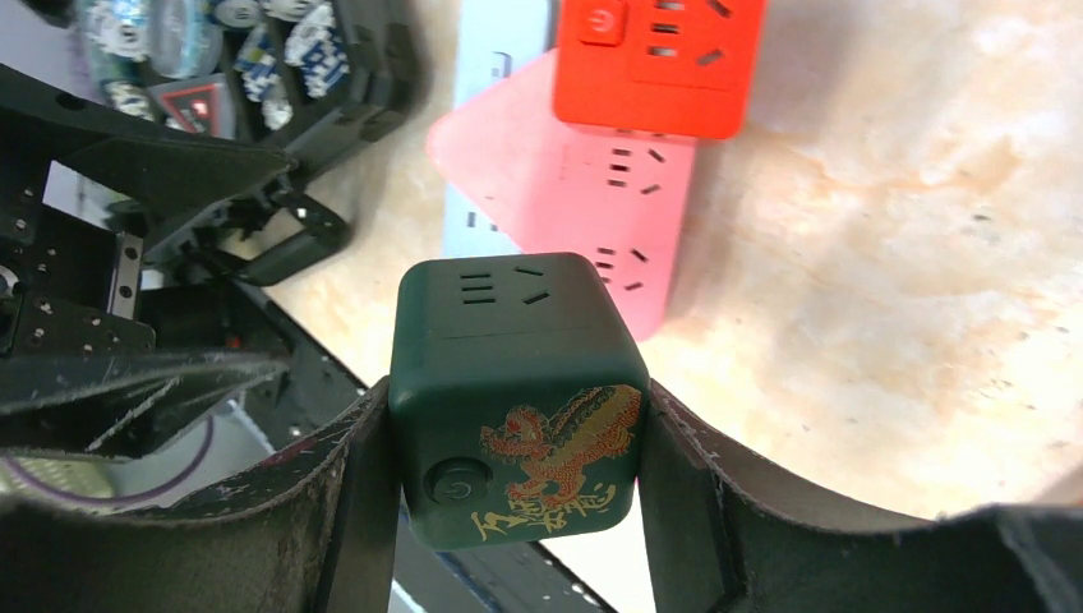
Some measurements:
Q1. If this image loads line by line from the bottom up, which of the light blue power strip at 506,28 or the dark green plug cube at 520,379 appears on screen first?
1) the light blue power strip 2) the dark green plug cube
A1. 2

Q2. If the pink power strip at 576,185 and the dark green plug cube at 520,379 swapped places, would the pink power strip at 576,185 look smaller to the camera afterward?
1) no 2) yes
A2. 1

